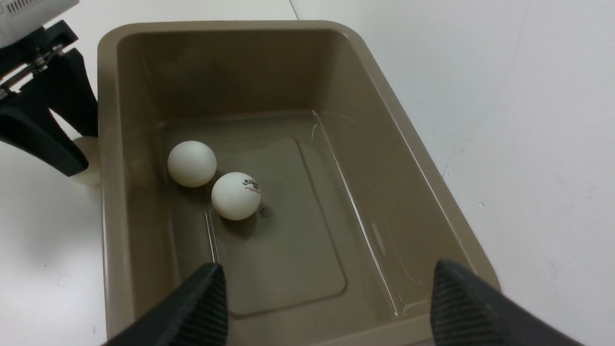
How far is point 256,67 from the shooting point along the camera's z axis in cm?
39.6

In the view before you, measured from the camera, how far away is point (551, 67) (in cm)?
22.1

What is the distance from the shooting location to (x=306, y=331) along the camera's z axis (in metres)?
0.319

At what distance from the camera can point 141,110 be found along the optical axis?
0.369 meters

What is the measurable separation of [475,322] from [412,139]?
0.810ft

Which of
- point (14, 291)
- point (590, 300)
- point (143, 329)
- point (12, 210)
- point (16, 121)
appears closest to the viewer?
point (143, 329)

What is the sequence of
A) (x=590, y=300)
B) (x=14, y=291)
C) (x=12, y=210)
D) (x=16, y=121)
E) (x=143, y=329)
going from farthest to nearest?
(x=12, y=210), (x=14, y=291), (x=16, y=121), (x=590, y=300), (x=143, y=329)

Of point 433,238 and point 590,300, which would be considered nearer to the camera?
point 590,300

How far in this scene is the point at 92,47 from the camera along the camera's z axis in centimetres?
46.1

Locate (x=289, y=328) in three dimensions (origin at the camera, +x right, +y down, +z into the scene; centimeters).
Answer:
(-2.0, 10.8, 31.8)

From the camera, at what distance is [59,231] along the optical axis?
1.093 ft

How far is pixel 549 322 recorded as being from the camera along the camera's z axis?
0.800ft

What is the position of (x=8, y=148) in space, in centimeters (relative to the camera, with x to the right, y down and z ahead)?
(-26.0, -2.8, 36.8)

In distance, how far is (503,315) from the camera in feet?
0.283

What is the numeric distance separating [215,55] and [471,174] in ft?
0.761

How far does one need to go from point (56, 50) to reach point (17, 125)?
0.073m

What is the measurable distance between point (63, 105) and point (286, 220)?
18.7cm

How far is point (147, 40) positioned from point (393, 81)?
20.1 cm

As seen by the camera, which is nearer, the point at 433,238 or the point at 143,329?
the point at 143,329

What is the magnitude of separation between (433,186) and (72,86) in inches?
10.26

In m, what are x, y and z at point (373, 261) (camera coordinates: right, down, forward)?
(0.047, 0.068, 0.364)

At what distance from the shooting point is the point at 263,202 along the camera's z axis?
380 millimetres

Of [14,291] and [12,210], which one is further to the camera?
[12,210]
